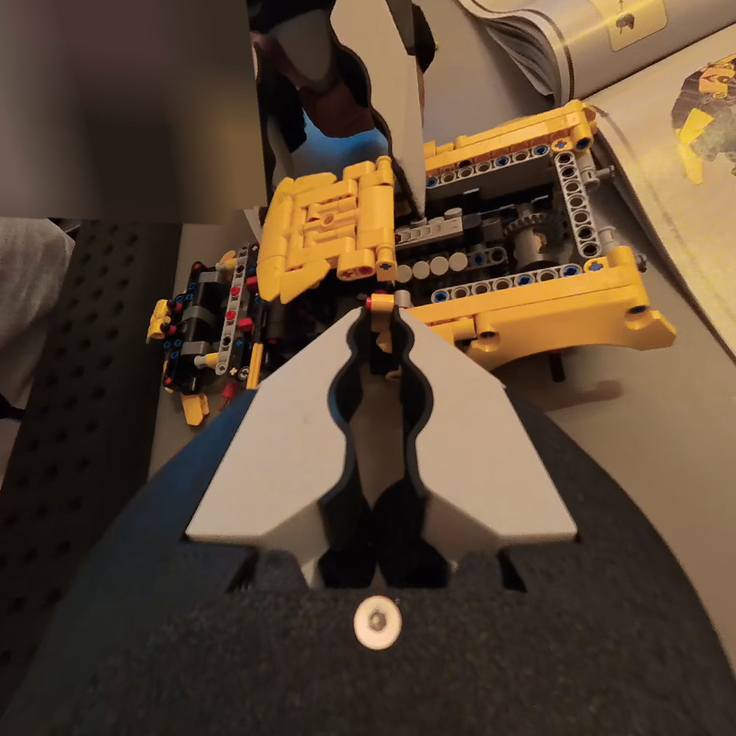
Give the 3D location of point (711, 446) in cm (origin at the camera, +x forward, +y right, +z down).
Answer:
(13.7, 12.5, 2.8)

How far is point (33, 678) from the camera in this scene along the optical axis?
0.052 metres

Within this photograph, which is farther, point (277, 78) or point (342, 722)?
point (277, 78)

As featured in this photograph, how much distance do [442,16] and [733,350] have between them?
32.8cm

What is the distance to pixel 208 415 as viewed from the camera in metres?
0.236

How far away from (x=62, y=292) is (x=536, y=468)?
0.366 meters

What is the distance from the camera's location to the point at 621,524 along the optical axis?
64 mm

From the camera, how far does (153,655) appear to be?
0.049 meters

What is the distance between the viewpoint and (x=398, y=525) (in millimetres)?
169

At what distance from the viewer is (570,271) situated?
0.139 m

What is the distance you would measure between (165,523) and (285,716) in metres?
0.037

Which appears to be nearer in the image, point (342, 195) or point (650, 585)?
point (650, 585)

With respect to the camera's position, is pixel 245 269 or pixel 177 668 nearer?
pixel 177 668

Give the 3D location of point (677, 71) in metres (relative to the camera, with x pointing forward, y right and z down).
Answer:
(0.174, 0.149, -0.142)

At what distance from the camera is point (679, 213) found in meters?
0.162

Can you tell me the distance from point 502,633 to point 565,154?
0.576ft

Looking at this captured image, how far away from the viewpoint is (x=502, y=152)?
0.551 feet

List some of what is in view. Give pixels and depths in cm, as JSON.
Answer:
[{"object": "ribbed yellow roof panel", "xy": [327, 236], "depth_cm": 15.8}]
